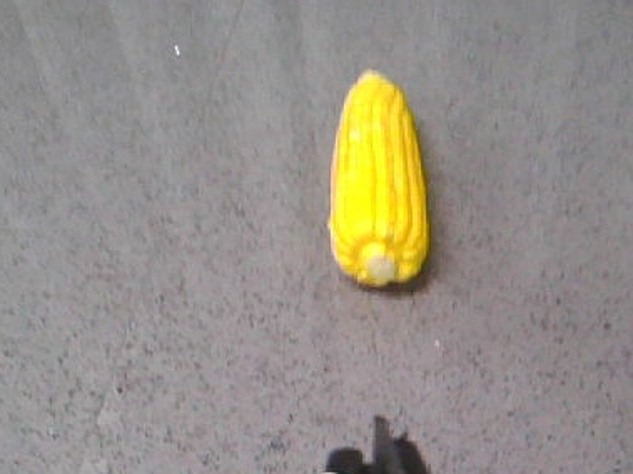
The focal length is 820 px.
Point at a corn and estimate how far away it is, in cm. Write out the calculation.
Position in the image: (379, 229)
Edge pixels: (331, 178), (423, 178)
Apparent span = 423 - 331 = 92 px
Real span ~ 4.8 cm
Distance from the camera = focal length * real span / apparent span = 820 * 4.8 / 92 = 42.8 cm
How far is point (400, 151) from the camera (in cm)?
44.1
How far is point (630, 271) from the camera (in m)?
0.427
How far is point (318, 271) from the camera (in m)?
0.437
